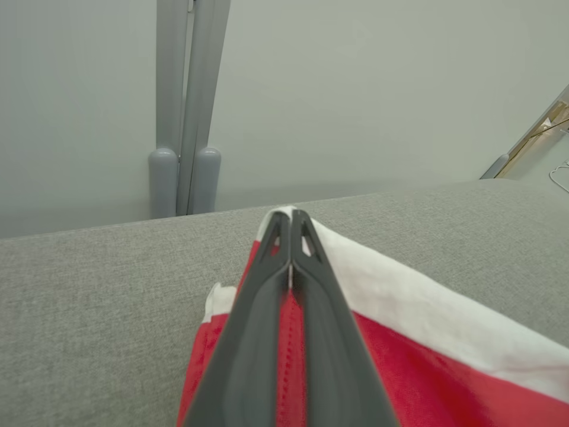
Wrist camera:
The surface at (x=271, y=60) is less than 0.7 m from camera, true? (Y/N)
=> Y
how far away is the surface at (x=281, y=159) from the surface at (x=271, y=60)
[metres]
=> 0.184 m
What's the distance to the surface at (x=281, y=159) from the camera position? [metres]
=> 0.530 m
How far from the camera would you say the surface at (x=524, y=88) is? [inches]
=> 25.3 in
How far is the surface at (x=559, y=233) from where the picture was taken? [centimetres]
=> 34.9 cm
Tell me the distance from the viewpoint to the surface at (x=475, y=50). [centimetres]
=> 50.9 cm
